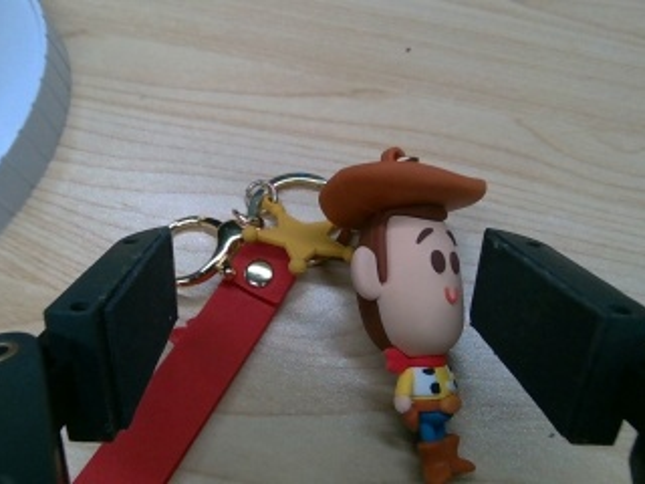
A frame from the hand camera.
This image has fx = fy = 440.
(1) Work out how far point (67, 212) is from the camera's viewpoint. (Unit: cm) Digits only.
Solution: 12.5
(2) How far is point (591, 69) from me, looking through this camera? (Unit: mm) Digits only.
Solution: 162
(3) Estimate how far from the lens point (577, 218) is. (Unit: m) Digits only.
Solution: 0.135
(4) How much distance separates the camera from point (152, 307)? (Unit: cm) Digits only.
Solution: 7.8
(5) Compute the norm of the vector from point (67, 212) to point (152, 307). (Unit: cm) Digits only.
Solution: 6.8
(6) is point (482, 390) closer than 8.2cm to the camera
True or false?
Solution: False
